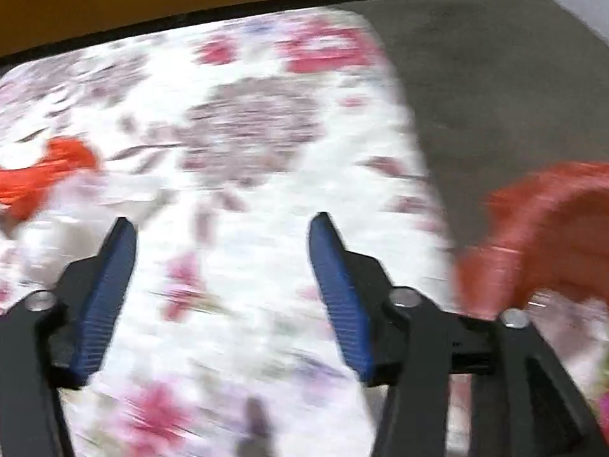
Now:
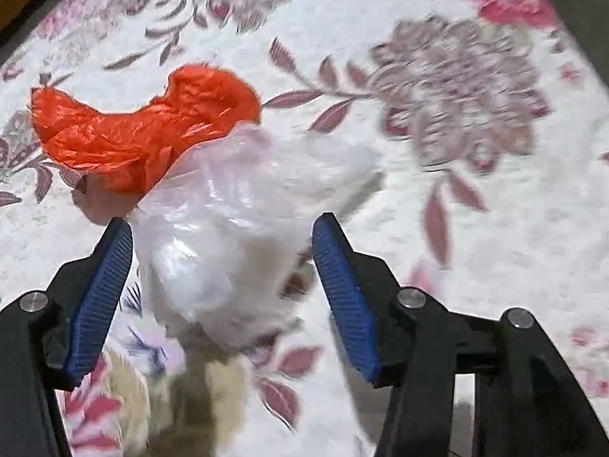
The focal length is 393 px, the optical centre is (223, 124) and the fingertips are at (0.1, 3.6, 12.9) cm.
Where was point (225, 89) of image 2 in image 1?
[73, 150]
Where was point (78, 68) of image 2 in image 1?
[2, 142]
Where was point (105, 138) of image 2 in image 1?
[6, 183]
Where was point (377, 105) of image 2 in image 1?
[181, 150]
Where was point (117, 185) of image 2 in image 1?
[17, 213]
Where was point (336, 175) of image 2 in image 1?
[137, 197]
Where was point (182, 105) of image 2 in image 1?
[52, 161]
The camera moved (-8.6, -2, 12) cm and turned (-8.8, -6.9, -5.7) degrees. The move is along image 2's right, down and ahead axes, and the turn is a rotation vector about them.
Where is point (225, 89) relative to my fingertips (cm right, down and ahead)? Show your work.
Same point in image 1: (73, 150)
Lens distortion: too large to triangulate
Depth by eye ≈ 20.2 cm
Right of the camera = (x − centre x) × depth ÷ focal length = (225 − 223) × 20.2 ÷ 393 = 0.1 cm
Down from the camera = (y − centre y) × depth ÷ focal length = (89 − 124) × 20.2 ÷ 393 = -1.8 cm
Offset = (right, down, depth) − fingertips = (0.1, -1.8, 20.2) − (0.1, 3.6, 12.9) = (0.0, -5.4, 7.3) cm
Is that point where the fingertips would close? no
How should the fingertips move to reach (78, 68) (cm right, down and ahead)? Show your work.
Same point in image 1: (2, 142)
Lens distortion: too large to triangulate
Depth by eye ≈ 33.0 cm
Right of the camera ≈ -12.9 cm
Down from the camera ≈ -4.9 cm
Offset = (right, down, depth) − fingertips = (-12.9, -4.9, 33.0) − (0.1, 3.6, 12.9) = (-13.0, -8.5, 20.1) cm
Is that point where the fingertips would close? no
